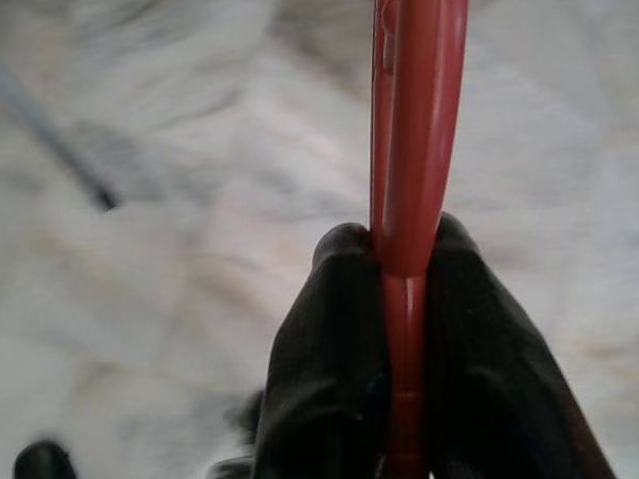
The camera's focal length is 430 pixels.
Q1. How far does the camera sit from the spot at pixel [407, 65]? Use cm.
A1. 6.1 centimetres

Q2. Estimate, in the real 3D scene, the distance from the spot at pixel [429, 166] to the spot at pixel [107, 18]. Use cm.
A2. 89.0 centimetres

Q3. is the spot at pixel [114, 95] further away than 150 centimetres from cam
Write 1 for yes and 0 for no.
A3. 0

